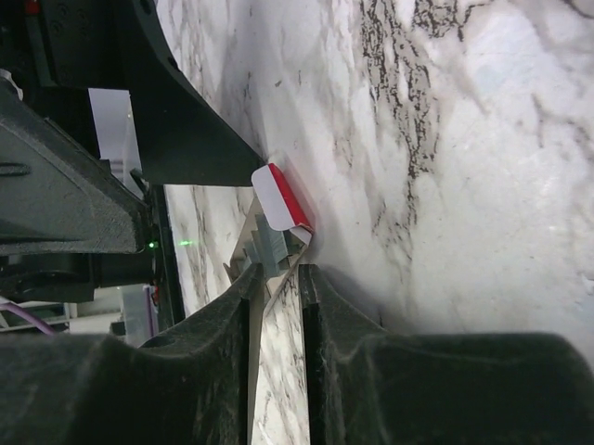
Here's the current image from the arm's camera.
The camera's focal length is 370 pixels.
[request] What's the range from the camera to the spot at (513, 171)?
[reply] Close to 82 millimeters.
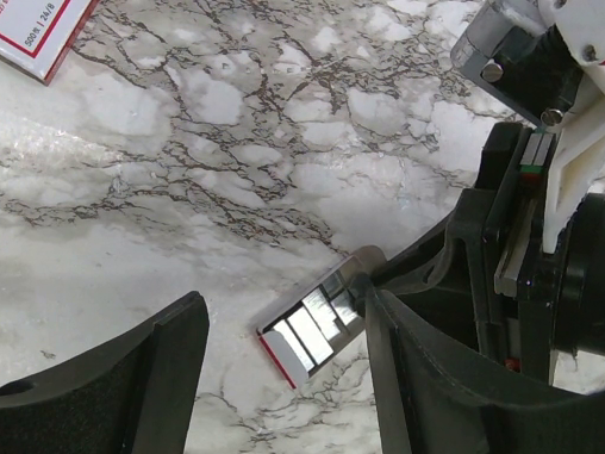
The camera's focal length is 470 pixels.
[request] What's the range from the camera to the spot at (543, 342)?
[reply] Close to 157 millimeters.
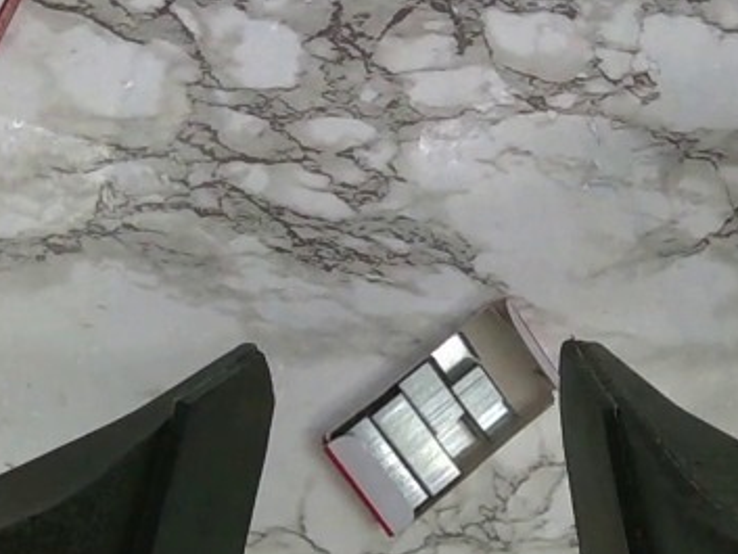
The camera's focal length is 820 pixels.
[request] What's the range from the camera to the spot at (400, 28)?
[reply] Close to 259 millimeters.
